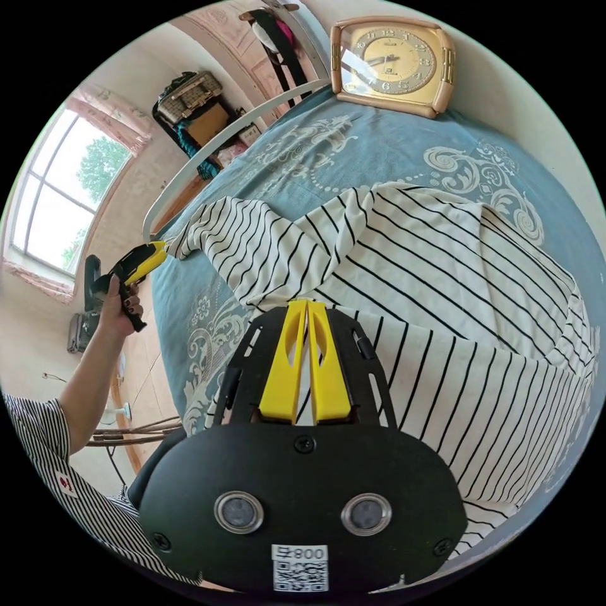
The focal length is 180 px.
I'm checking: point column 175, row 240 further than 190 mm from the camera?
yes
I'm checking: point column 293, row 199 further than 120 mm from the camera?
yes
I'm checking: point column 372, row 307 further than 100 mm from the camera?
yes
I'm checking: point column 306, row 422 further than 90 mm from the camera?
yes
